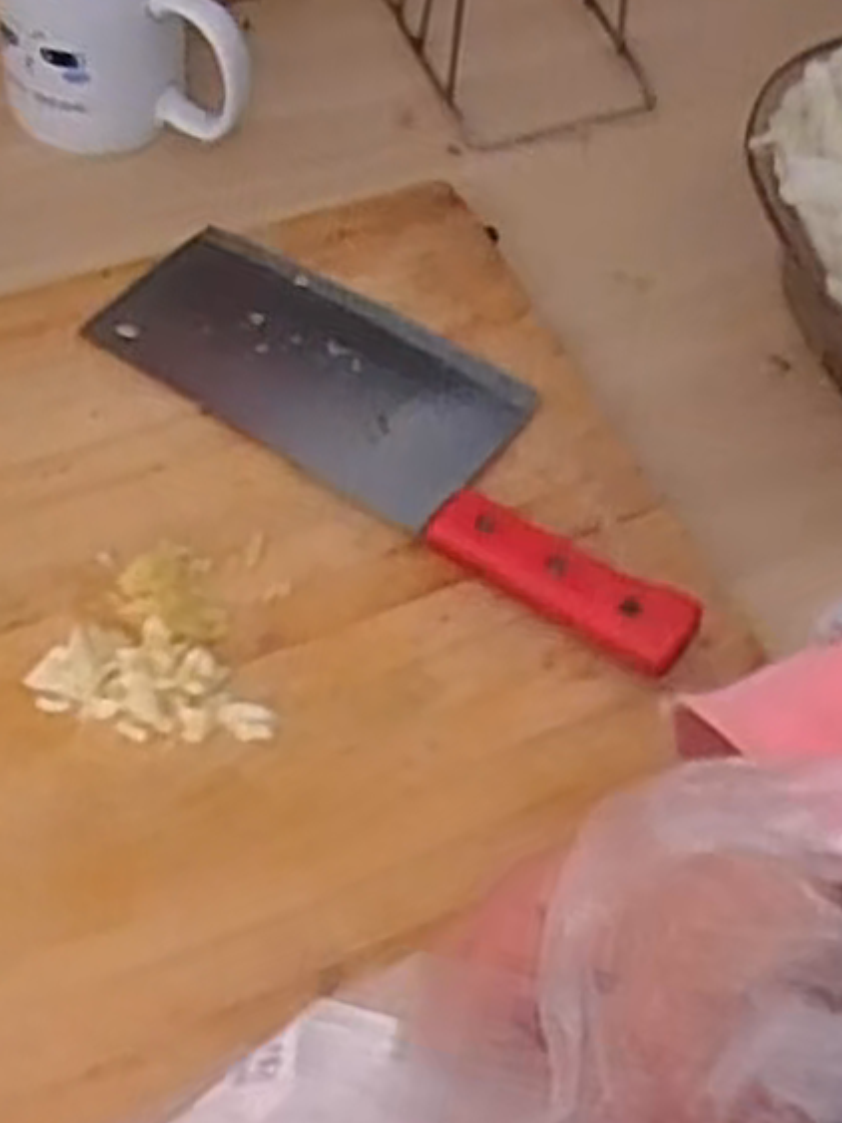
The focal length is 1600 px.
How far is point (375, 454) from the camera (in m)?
0.593
